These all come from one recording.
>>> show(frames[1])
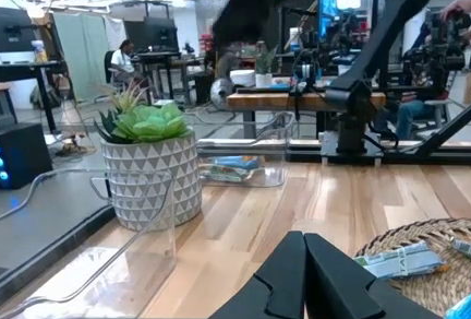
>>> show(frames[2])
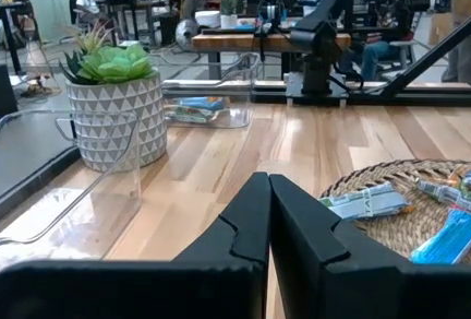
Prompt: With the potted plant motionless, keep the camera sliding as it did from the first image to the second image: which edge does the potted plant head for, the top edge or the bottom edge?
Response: the top edge

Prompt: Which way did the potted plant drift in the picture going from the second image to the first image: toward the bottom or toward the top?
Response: toward the bottom

